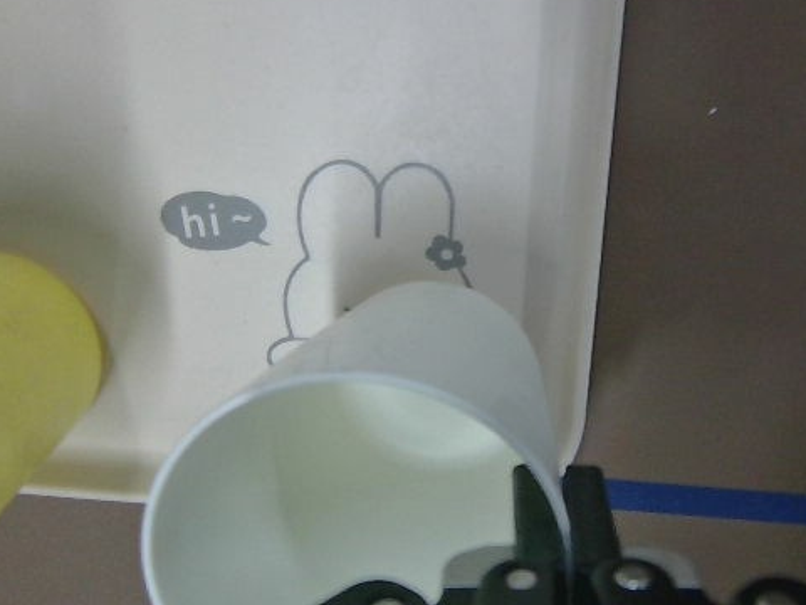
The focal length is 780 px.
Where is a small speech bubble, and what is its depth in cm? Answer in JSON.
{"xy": [207, 220], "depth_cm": 21.0}
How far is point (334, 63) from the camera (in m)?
0.199
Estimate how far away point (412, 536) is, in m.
0.190
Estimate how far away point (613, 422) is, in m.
0.223
